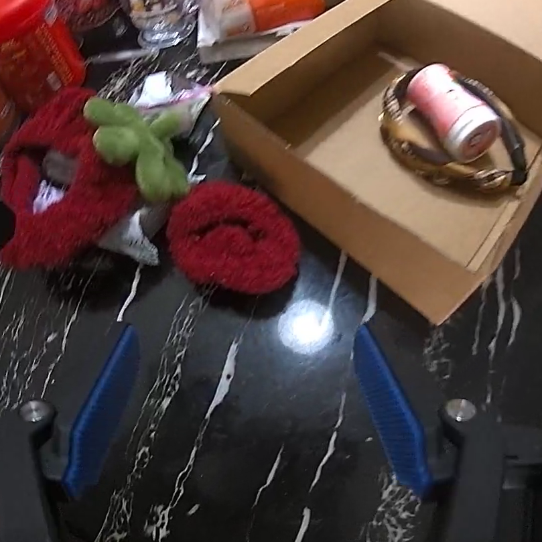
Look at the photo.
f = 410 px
Q: Numbering the items starting from the image's right edge, which gets number 1, the red fuzzy roll @ 234,239 or the red canister @ 29,45?
A: the red fuzzy roll
Q: After a horizontal flip of this frame, like a selfie preview, where would the pink can @ 451,108 appear: left or right?
A: left
Q: Would cropping away the right half of the photo leave the pink can @ 451,108 in it?
A: no
Q: After a quarter turn clockwise of the image, which of the red canister @ 29,45 or the red fuzzy roll @ 234,239 lies closer to the left edge?
A: the red fuzzy roll
Q: Which side of the red fuzzy roll @ 234,239 is the midpoint between the red canister @ 29,45 and the red fuzzy roll @ 234,239, left or right?
A: left
